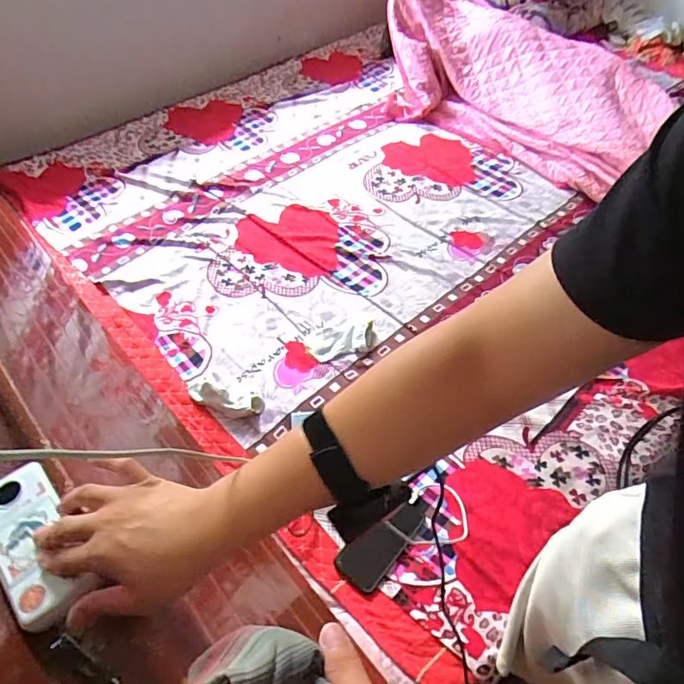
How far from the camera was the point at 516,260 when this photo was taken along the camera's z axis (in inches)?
48.12

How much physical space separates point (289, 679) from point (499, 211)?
4.353 ft

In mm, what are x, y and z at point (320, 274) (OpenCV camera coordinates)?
(-53, -169, 1203)

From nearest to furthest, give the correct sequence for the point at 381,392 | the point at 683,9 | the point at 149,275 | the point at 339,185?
the point at 381,392, the point at 149,275, the point at 339,185, the point at 683,9

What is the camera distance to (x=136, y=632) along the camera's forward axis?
0.408 meters

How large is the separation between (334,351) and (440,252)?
0.418 metres

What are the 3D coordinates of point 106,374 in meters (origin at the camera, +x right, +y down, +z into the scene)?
(-0.517, 0.071, 1.059)

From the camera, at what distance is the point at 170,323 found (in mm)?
1094

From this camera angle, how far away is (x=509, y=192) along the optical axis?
1.433m

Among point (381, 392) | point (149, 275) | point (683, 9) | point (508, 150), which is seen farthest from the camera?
point (683, 9)

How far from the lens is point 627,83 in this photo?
1587 millimetres

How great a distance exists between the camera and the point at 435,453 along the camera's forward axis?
356mm

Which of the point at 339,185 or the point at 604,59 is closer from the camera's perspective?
the point at 339,185

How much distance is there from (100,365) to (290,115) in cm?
108.0

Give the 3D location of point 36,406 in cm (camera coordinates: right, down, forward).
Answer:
(-77.2, 16.4, 121.5)

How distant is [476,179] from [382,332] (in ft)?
2.307

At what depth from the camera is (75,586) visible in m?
0.402

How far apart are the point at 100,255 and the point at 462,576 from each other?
1.098 m

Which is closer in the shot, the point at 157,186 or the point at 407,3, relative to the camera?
the point at 157,186

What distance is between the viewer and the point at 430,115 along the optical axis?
1.644m

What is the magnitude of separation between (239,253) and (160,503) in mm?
940

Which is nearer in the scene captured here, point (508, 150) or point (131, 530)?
point (131, 530)

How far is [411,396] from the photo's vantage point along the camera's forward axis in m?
0.346
